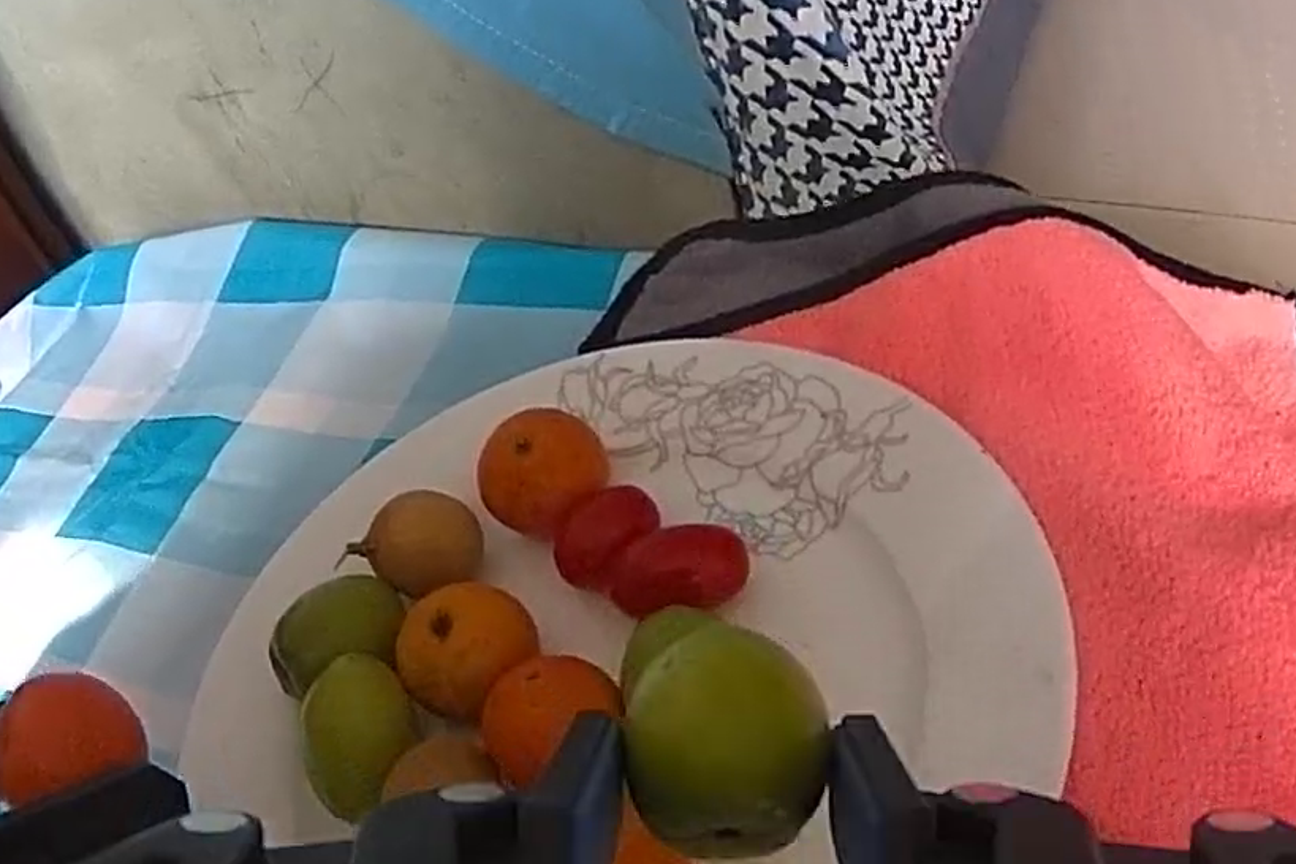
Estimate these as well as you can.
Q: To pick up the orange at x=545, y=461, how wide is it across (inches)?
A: Roughly 1.2in
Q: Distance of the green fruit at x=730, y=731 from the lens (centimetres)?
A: Roughly 13.3cm
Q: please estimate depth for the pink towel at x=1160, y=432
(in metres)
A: Roughly 0.238m
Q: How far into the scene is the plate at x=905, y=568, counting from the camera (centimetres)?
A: Roughly 24.7cm
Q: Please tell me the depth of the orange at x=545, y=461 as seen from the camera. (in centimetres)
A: Roughly 27.3cm
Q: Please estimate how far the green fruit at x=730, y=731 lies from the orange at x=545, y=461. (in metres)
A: Roughly 0.150m
